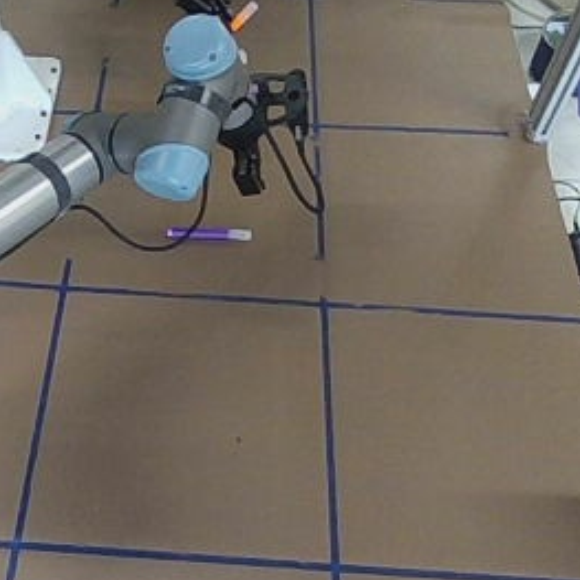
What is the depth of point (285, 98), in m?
1.01
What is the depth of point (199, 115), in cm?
89.4
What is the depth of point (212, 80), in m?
0.90
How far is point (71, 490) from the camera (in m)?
1.06
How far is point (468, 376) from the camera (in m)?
1.17
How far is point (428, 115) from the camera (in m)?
1.48
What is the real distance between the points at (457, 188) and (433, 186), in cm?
4.1
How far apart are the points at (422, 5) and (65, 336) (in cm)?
106.6
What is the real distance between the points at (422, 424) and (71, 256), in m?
0.59
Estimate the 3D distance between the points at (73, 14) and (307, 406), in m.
0.98
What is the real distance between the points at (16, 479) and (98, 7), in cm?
103.4
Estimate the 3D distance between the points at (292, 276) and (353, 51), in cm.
57.7
